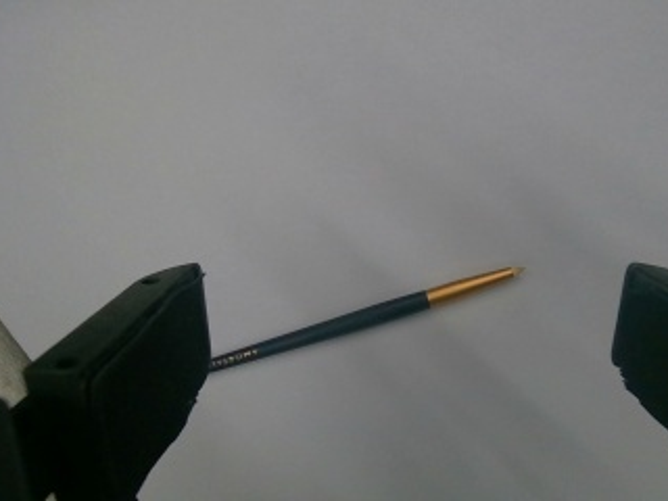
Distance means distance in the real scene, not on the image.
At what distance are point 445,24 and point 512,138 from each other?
0.223 feet

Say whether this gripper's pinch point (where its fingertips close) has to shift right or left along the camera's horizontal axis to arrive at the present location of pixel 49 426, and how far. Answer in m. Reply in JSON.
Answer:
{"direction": "left", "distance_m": 0.054}

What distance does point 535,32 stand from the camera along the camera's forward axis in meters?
0.205

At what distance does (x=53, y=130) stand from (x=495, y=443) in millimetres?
252

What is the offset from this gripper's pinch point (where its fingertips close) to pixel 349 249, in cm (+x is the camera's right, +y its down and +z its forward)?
(-1.0, -0.7, 8.4)

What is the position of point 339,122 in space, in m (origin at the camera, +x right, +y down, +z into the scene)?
(0.003, -0.060, 0.211)

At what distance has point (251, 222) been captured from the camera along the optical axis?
20.6 cm

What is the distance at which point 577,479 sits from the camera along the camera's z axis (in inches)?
6.23

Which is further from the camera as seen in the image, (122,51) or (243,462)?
(122,51)

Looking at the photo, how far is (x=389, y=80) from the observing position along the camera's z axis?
0.697 feet

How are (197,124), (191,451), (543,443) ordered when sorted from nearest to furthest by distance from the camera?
(543,443)
(191,451)
(197,124)

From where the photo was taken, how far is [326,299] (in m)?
0.192

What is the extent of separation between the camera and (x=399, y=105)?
0.208 metres

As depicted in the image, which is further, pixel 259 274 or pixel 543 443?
pixel 259 274

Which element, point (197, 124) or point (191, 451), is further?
point (197, 124)

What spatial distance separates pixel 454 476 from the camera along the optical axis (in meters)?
0.166

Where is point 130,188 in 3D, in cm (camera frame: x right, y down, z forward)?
(-9.5, -2.9, 22.1)

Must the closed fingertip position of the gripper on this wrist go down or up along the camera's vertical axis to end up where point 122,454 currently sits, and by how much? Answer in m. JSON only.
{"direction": "down", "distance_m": 0.022}

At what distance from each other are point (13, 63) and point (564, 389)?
31.2 centimetres

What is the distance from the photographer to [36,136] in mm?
239

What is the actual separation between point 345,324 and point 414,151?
0.271 ft

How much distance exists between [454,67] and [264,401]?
17.1 cm

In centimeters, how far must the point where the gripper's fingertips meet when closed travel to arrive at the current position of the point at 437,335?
7.8

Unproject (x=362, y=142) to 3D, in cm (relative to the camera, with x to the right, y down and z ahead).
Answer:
(1.3, -4.9, 20.7)

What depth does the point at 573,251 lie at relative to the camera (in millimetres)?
178

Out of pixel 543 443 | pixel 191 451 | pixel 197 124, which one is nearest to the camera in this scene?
pixel 543 443
